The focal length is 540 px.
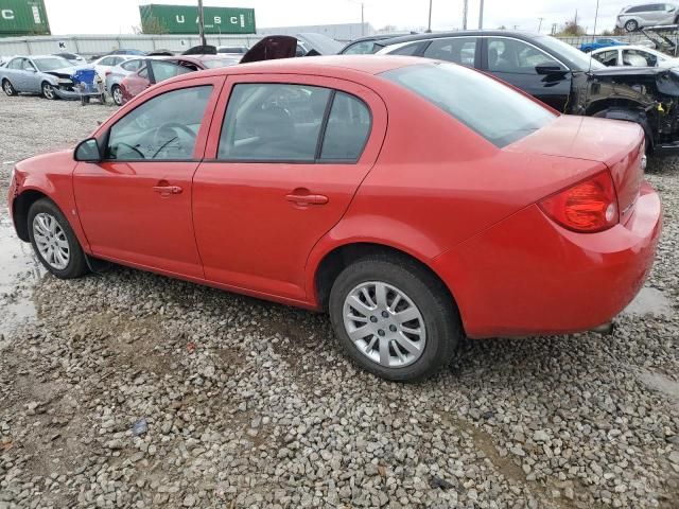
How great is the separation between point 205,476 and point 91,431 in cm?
72

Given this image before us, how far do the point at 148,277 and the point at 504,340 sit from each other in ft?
9.34

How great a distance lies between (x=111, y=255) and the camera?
3.99m

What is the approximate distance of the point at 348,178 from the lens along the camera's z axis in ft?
8.77

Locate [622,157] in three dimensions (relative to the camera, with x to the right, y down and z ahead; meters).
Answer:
(1.28, -0.44, 2.45)

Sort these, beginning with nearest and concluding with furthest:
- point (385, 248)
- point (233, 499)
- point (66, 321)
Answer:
point (233, 499), point (385, 248), point (66, 321)

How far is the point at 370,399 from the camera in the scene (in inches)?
111

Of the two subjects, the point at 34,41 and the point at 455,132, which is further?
the point at 34,41

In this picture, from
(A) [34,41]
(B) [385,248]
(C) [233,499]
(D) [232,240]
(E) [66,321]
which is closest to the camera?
(C) [233,499]

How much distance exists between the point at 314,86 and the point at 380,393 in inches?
66.5

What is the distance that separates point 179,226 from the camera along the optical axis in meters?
3.40

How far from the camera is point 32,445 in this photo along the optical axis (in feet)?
8.58

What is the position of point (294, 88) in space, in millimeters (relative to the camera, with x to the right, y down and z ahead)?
(-253, -930, 3027)

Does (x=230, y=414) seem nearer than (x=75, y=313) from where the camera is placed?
Yes

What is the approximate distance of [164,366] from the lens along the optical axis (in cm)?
320

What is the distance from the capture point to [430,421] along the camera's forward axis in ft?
8.67

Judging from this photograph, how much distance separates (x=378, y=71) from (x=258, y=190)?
90 cm

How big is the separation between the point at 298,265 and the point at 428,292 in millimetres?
761

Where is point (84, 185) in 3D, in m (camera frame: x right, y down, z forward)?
(-1.82, -0.50, 3.85)

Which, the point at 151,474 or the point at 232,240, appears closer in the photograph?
the point at 151,474

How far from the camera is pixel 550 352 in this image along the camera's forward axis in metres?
3.12

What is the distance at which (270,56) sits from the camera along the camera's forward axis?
5.39 m

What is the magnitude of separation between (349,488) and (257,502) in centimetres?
39
